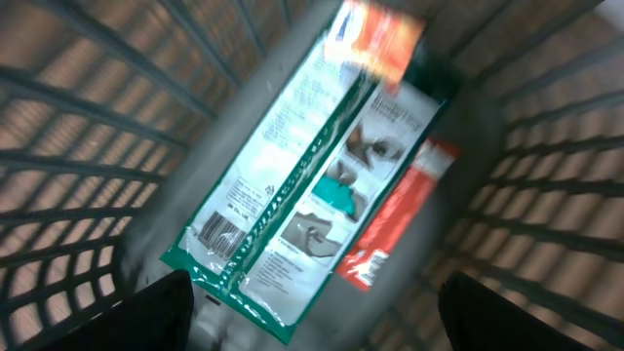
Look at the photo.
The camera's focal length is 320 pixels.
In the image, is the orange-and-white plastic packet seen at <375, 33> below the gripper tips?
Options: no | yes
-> no
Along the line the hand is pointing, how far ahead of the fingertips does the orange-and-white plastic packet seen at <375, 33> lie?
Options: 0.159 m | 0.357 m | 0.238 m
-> 0.238 m
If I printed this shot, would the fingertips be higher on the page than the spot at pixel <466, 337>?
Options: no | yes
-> yes
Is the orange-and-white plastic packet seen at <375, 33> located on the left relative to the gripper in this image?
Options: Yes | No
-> No
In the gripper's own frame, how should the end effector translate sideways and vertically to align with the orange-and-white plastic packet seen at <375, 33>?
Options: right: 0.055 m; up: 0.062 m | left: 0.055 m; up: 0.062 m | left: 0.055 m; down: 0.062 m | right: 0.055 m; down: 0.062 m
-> right: 0.055 m; up: 0.062 m
